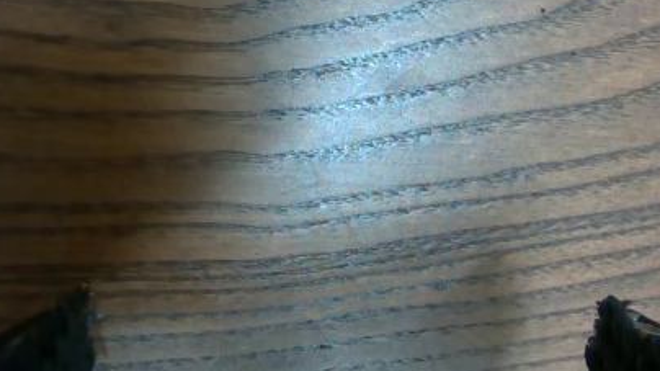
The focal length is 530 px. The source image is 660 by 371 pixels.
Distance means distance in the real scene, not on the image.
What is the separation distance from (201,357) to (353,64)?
0.215 feet

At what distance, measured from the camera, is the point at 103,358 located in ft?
0.345

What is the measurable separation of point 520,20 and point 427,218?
0.153 ft

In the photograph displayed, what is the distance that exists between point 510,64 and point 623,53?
28mm

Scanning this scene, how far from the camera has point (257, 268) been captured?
0.354ft

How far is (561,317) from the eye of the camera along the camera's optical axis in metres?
0.123

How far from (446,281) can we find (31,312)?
8.2 cm

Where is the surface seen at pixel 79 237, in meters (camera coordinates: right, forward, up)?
(-0.046, 0.100, -0.009)

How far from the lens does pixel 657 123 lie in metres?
0.120

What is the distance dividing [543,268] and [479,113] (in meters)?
0.039

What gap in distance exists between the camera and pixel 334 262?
0.111m

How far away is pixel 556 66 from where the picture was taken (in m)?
0.113

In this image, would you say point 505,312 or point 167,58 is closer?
point 167,58

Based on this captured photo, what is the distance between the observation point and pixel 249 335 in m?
0.110

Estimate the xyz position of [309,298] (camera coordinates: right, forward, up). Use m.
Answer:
(-0.004, 0.111, -0.023)

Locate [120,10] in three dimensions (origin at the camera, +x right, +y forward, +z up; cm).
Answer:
(-3.8, 9.5, 3.2)

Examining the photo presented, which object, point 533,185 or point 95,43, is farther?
point 533,185

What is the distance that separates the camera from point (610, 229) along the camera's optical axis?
0.122 m

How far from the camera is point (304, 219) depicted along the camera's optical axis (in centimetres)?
10.8

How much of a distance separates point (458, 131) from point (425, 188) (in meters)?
0.014
